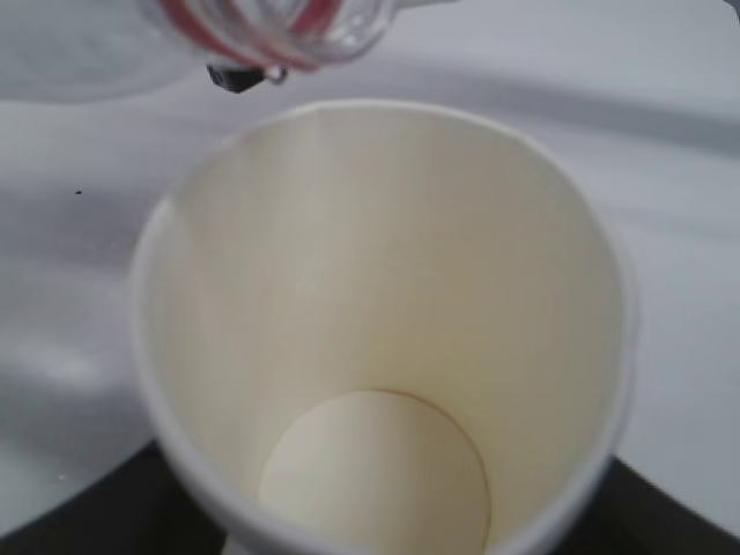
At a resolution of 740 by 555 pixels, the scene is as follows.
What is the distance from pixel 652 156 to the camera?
0.322 meters

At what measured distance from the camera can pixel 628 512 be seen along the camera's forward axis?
0.074 meters

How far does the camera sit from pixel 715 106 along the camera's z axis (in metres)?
0.363

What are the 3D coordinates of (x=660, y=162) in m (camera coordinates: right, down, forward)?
(0.160, -0.055, 0.319)

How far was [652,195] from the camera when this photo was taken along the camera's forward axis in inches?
11.76

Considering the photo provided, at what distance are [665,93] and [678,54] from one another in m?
0.060

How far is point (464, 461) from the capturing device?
14.4 centimetres

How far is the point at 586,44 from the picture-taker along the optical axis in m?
0.409

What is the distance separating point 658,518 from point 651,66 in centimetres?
39.4

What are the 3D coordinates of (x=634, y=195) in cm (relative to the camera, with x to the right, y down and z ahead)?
(13.6, -3.4, 29.8)

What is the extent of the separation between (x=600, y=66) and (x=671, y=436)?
27.5 centimetres

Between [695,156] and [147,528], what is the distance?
343 mm

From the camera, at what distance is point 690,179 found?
0.310 m

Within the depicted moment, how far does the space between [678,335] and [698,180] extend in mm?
119

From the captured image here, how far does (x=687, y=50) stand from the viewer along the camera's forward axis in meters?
0.412

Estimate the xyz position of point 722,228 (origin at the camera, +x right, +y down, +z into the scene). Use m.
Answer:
(0.171, -0.016, 0.282)

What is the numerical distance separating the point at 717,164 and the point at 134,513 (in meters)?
0.344

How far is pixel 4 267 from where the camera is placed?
0.223 m
